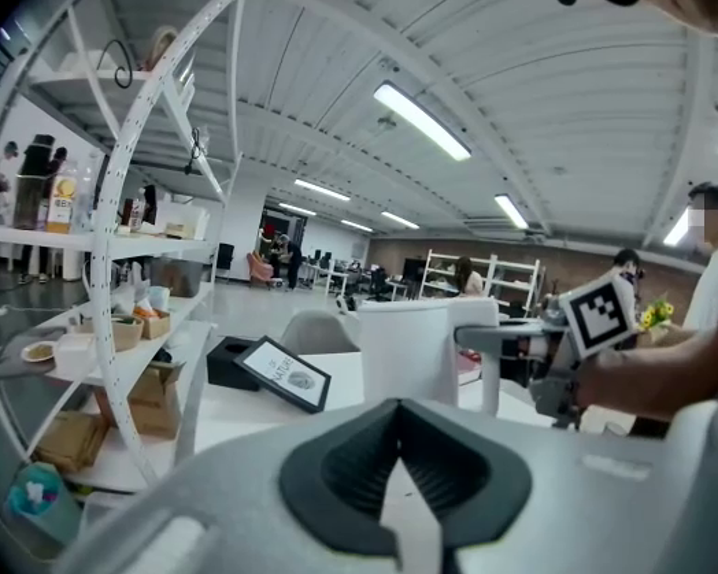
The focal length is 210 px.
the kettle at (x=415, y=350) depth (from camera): 0.22 meters
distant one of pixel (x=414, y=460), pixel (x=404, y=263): pixel (x=404, y=263)
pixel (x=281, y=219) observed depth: 5.32 meters
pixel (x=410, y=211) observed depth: 5.04 meters
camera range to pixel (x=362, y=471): 0.07 meters
